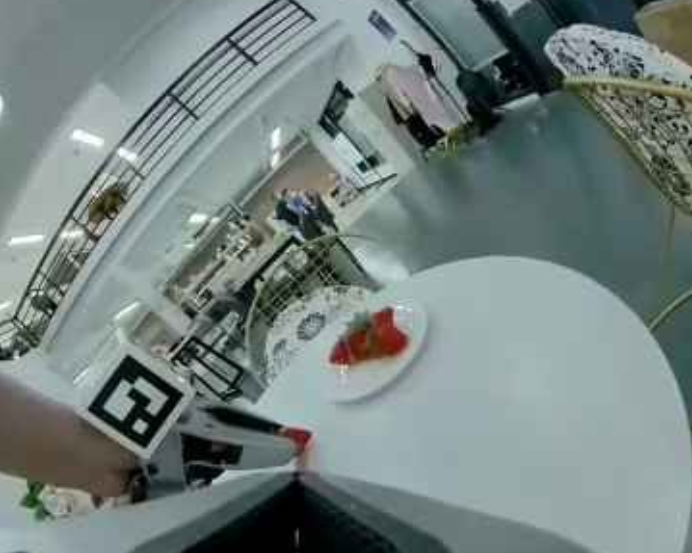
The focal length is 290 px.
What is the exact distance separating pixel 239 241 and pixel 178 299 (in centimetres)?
144.5

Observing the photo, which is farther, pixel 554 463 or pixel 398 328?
pixel 398 328

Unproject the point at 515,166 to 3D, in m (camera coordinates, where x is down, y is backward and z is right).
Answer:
(-0.981, -2.401, 1.463)

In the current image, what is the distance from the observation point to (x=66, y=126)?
130.26 inches

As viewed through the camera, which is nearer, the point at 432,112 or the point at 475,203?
the point at 475,203

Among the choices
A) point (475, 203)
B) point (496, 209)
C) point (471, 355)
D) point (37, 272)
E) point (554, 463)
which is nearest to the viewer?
point (554, 463)

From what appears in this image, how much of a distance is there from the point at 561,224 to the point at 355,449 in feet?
6.087

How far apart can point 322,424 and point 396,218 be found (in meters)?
3.544

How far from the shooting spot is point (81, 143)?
11.839ft

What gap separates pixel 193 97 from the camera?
4.040 metres

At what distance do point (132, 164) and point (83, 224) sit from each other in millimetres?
1379

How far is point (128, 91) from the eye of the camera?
12.125ft

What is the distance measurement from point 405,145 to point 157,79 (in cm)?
419.0

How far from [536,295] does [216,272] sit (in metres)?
4.675

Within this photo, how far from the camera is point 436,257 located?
2280 millimetres

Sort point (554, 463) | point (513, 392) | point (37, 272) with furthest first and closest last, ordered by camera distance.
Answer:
point (37, 272)
point (513, 392)
point (554, 463)

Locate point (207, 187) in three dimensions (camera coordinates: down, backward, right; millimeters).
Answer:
(-1580, -4615, -2290)

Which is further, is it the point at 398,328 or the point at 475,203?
the point at 475,203

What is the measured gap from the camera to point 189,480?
192mm

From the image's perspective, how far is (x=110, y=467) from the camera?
146 mm

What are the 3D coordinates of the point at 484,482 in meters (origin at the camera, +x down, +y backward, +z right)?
(0.116, -0.138, 0.086)

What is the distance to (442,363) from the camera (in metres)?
0.248

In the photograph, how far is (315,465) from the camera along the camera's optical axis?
23.9 centimetres
